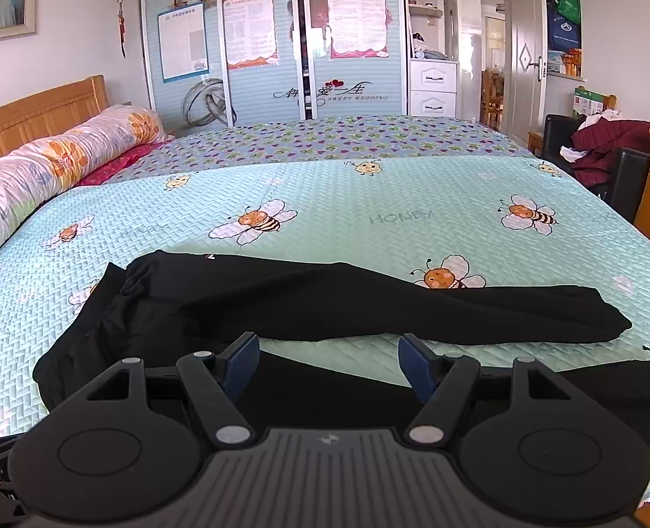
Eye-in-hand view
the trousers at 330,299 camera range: 0.40m.
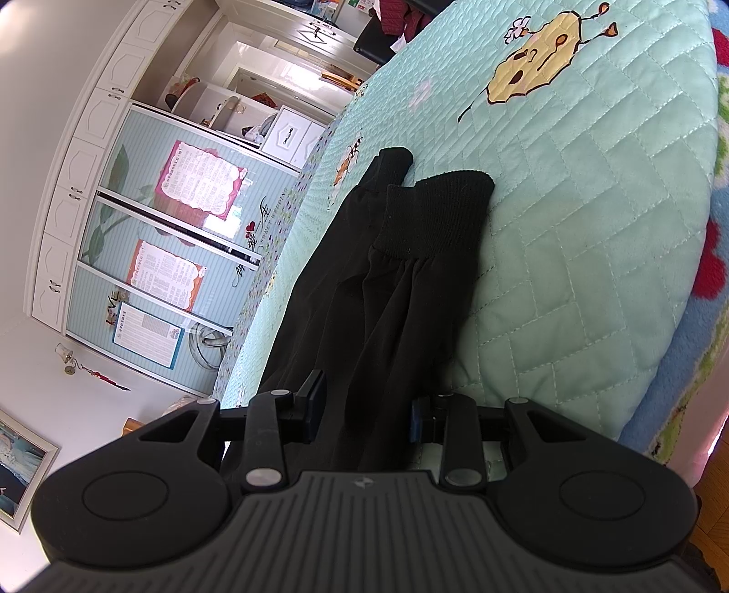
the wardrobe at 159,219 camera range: 2.19m.
